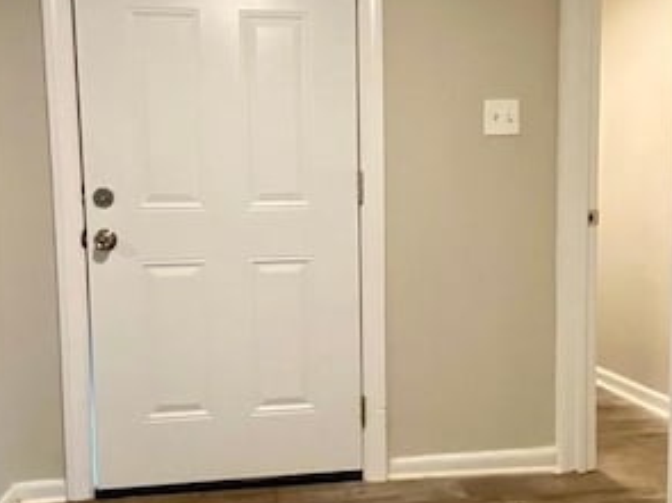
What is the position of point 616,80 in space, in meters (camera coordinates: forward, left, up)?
(3.31, -1.42, 0.86)

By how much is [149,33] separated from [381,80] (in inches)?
29.9

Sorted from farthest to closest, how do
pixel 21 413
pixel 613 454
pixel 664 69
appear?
pixel 664 69, pixel 613 454, pixel 21 413

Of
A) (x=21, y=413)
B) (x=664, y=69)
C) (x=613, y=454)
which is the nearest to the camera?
(x=21, y=413)

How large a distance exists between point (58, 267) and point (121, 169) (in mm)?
369

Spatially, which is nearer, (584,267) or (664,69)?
(584,267)

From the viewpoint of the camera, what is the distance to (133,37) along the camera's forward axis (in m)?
2.05

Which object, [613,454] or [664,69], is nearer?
[613,454]

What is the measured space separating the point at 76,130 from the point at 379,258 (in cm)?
106

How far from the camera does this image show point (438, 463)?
2277mm

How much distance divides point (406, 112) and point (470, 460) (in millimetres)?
1242

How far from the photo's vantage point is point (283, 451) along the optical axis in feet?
7.22

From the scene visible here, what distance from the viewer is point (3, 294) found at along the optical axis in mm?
2015

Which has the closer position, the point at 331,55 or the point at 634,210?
the point at 331,55

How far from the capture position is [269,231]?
215cm

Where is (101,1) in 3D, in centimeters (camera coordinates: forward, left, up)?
(202, 73, 78)

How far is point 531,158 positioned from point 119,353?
154 cm

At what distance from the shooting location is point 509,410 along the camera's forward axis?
2315 millimetres

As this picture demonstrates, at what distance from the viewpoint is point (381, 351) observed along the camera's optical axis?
2227 mm

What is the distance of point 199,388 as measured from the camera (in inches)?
84.7

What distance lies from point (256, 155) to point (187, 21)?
469 mm

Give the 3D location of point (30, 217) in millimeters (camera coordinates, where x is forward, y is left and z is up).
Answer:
(2030, 959, 105)

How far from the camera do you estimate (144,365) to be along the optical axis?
2.12m
